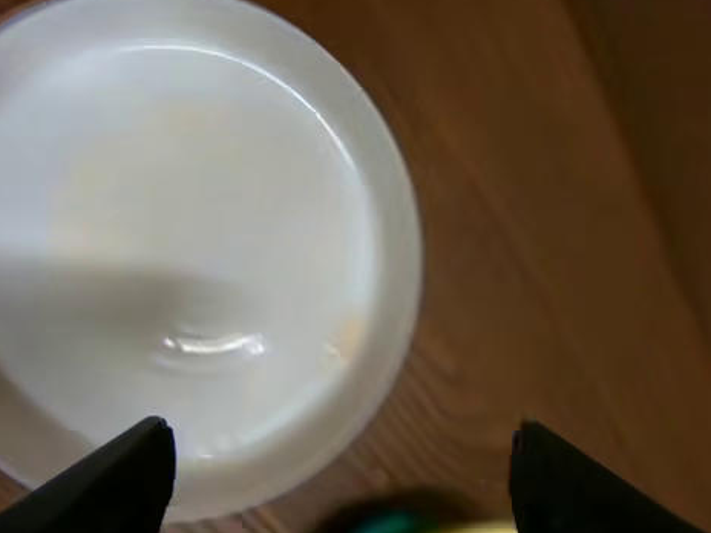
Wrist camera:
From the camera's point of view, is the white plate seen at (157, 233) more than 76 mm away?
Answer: Yes
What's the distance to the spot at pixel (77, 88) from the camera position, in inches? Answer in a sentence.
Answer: From the lens, the spot at pixel (77, 88) is about 6.6 in away.
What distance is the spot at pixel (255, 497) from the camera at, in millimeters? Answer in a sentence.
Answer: In camera coordinates, the spot at pixel (255, 497) has a depth of 195 mm.
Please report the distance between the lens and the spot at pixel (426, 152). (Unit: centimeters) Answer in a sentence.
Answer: The distance between the lens and the spot at pixel (426, 152) is 27.9 cm.
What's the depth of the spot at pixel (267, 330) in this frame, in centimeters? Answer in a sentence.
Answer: In camera coordinates, the spot at pixel (267, 330) has a depth of 21.3 cm.
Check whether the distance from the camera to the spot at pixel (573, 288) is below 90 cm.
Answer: Yes
